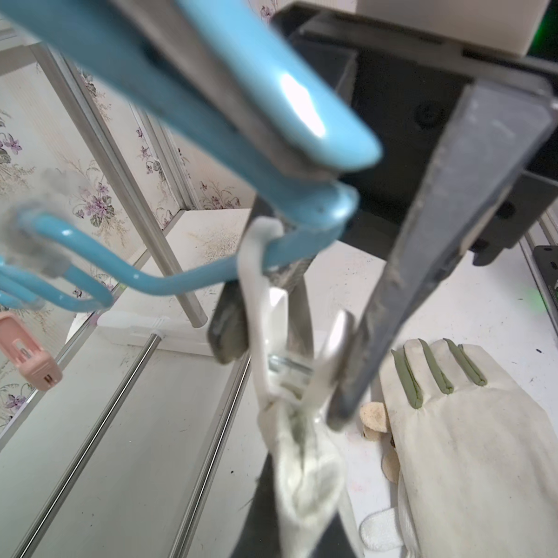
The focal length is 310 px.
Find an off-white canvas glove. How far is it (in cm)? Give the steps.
Pixel: (496, 501)
Endpoints: (402, 474), (556, 437)
Size in the image = √((556 − 402)² + (474 − 437)²) = 158 px
Actual size ≈ 13.6 cm
Depth = focal length × actual size ÷ size in the image = 310 × 13.6 ÷ 158 = 26.7 cm
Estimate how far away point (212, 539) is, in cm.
30.9
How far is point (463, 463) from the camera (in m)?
0.28
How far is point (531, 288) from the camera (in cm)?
45.1
